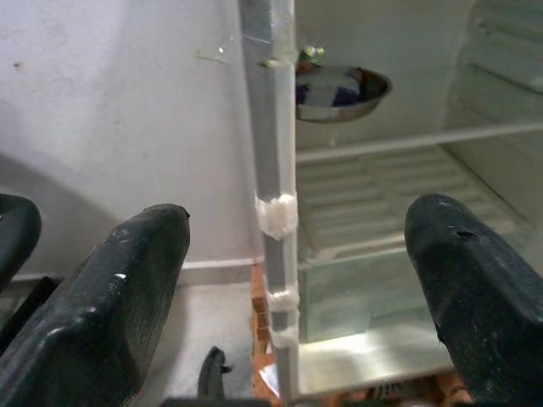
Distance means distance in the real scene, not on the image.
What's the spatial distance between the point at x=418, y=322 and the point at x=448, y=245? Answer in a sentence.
The distance of the point at x=418, y=322 from the point at x=448, y=245 is about 64.0 cm.
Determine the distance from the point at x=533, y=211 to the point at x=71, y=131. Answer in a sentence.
The point at x=533, y=211 and the point at x=71, y=131 are 86.1 cm apart.
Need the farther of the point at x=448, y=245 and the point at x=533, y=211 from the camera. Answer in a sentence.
In this photo, of the point at x=448, y=245 and the point at x=533, y=211, the more distant one is the point at x=533, y=211.
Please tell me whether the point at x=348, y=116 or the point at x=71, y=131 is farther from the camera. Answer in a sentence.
Measured from the camera, the farther of the point at x=348, y=116 and the point at x=71, y=131 is the point at x=71, y=131.
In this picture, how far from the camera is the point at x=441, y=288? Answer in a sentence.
The point at x=441, y=288 has a depth from the camera of 7.7 cm.
